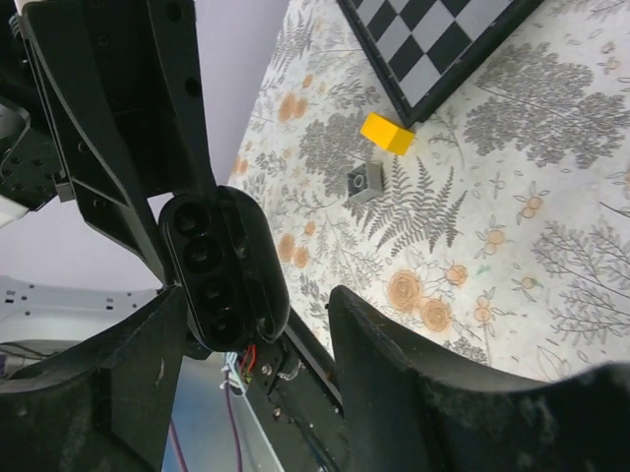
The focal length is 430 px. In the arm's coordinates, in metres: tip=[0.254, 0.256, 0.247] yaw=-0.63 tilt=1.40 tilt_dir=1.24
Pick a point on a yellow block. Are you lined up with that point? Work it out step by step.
Yellow block: pixel (382, 132)
Going straight down, the gripper lands at: (597, 335)
Error right in the image ~ -0.124 m
Error up in the image ~ 0.211 m
Image right, in the arm's axes = (cos(yaw), sin(yaw)) = (cos(-0.63), sin(-0.63)) = (0.808, -0.589)
Image up, in the arm's axes = (-sin(yaw), cos(yaw)) = (0.589, 0.808)
Move = error right * image right + error up * image up = -0.124 * (0.808, -0.589) + 0.211 * (0.589, 0.808) = (0.024, 0.244) m
Target = tip + move = (0.254, 0.256) + (0.024, 0.244) = (0.278, 0.500) m
Length of the move = sqrt(0.024**2 + 0.244**2) = 0.245 m
Lined up (within 0.02 m)? 0.245 >= 0.02, so no
